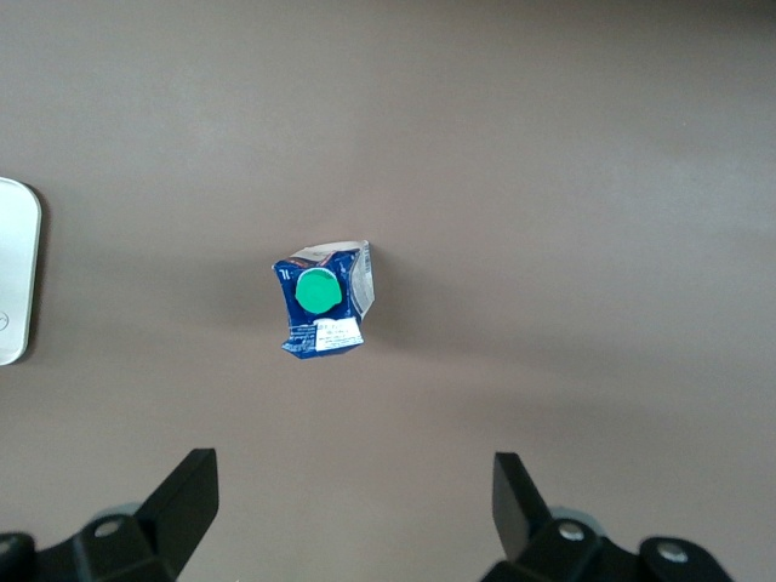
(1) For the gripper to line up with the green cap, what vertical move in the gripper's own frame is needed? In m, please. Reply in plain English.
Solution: To bring the jaws onto the green cap vertically in the wrist view, the gripper should travel 0.039 m up.
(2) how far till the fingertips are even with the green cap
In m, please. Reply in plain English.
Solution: Ignoring sideways offset, the green cap is ahead of the fingertips along the gripper's pointing direction by 0.192 m.
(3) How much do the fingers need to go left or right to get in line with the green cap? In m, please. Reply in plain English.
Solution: Measured sideways from the fingers, the position of the green cap is 0.041 m left.
